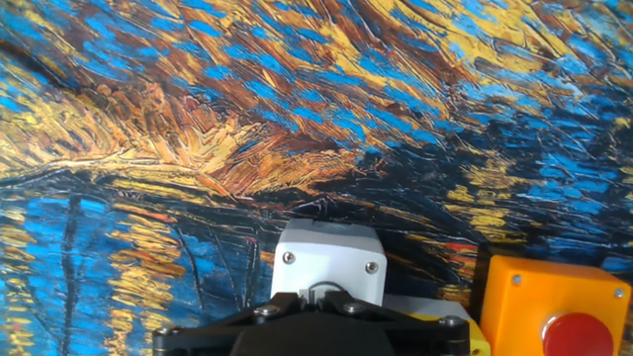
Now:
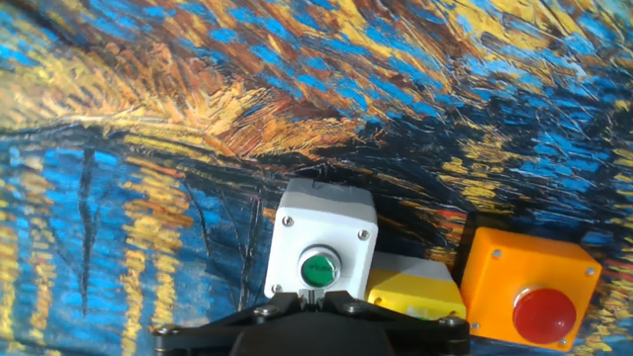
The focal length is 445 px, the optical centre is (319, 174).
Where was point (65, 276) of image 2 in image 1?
[43, 343]
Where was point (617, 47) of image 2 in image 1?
[609, 66]
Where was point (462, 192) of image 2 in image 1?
[470, 222]
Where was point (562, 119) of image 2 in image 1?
[564, 139]
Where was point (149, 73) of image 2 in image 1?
[141, 113]
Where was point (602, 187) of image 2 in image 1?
[615, 208]
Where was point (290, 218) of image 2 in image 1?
[291, 253]
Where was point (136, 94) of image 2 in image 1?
[127, 135]
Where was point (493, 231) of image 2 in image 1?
[508, 258]
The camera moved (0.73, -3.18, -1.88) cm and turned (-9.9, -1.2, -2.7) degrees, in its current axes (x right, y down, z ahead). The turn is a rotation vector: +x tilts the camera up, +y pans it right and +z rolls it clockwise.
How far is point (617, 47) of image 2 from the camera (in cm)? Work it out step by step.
In image 1: (609, 66)
Lens distortion: small
Without the rotation = (609, 66) rotated by (9.9, 1.2, 2.7) degrees = (647, -7)
Parallax in y = -7 − 47 = -54 px
Pixels from centre = -7 − 174 = -181 px
Depth = (focal length × move down − pixels from centre × move ahead) / parallax = (445 × (-3.18) − (-181) × (-1.88)) / (-54) = (-1415.1 − 340.28) / (-54) = -1755.38 / (-54) = 32.5 cm
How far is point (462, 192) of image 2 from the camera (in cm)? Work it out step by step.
In image 1: (470, 222)
Lens distortion: small
Without the rotation = (470, 222) rotated by (9.9, 1.2, 2.7) degrees = (479, 152)
Parallax in y = 152 − 192 = -40 px
Pixels from centre = 152 − 174 = -22 px
Depth = (focal length × move down − pixels from centre × move ahead) / parallax = (445 × (-3.18) − (-22) × (-1.88)) / (-40) = (-1415.1 − 41.36) / (-40) = -1456.46 / (-40) = 36.4 cm
